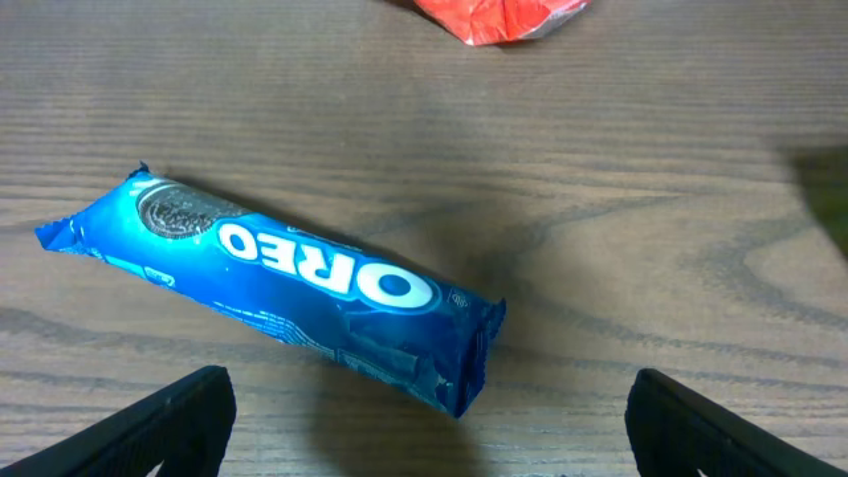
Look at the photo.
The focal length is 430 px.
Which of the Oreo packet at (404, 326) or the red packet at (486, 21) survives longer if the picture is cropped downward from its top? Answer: The Oreo packet
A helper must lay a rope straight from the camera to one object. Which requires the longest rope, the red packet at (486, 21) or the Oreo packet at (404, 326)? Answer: The red packet
